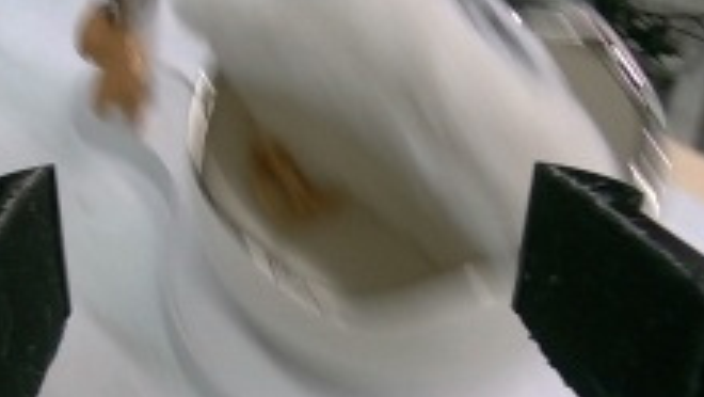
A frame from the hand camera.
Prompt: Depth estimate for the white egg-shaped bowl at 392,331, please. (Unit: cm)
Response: 17cm.

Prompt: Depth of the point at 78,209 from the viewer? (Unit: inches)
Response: 11in.

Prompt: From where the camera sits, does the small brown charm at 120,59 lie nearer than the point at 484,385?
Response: No.

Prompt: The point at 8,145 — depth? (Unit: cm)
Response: 30cm.

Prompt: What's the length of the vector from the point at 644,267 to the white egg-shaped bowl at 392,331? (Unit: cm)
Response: 9cm.

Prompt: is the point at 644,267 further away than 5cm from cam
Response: Yes.

